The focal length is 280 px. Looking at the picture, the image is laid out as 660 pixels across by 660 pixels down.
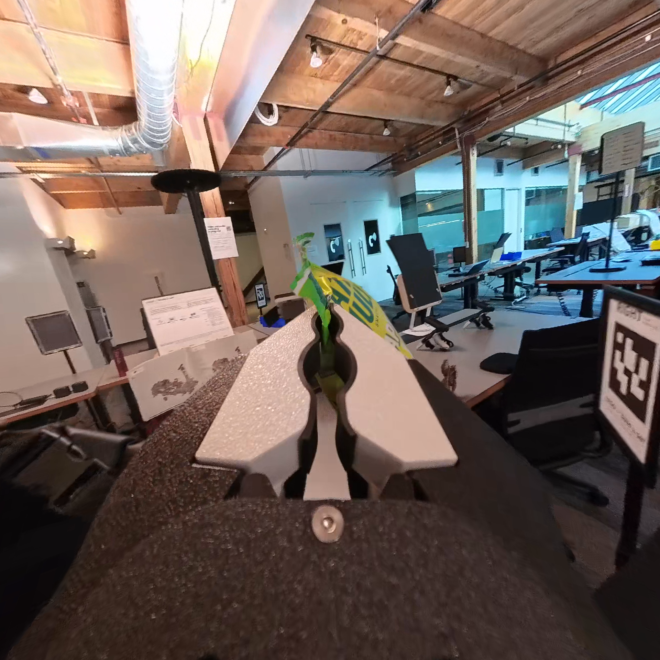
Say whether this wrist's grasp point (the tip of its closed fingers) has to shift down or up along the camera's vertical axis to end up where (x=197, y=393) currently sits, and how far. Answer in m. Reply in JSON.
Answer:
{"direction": "down", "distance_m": 0.033}

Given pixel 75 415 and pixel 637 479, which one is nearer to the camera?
pixel 637 479

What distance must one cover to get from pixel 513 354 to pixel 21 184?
5742 millimetres

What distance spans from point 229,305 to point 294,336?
3.415 metres

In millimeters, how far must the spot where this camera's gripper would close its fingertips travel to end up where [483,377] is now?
1088

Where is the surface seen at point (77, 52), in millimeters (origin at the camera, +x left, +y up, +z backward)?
(2126, 2338, -2335)

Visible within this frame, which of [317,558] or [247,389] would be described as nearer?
[317,558]

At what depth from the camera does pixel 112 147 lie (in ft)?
9.078

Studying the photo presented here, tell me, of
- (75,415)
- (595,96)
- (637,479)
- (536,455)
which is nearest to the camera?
(637,479)

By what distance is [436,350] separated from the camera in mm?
1384

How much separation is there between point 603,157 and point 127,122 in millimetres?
5276

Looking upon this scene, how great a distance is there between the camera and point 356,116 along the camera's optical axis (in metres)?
4.673

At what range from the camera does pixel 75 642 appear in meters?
0.038

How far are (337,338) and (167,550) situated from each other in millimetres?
75

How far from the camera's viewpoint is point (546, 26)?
323.5 centimetres

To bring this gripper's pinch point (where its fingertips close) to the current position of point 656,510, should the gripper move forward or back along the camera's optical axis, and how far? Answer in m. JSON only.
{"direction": "forward", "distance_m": 1.106}

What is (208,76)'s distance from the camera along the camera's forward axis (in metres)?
2.281

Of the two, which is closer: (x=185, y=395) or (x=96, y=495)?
(x=96, y=495)

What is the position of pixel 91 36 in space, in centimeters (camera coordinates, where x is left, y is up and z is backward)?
(203.3, 250.5, -236.1)

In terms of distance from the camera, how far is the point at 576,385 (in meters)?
1.078

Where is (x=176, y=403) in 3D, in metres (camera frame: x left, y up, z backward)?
(0.551, -0.265, -0.994)

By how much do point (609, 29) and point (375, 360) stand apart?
19.745 ft

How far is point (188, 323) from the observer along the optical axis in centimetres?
112.0

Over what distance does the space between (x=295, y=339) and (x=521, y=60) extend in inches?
219.42

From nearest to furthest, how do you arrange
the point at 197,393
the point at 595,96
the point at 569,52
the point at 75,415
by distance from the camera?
1. the point at 197,393
2. the point at 75,415
3. the point at 569,52
4. the point at 595,96

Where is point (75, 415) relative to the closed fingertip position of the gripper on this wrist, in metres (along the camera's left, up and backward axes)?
(1.891, -0.647, -1.905)

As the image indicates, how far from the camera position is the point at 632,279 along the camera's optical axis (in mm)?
2147
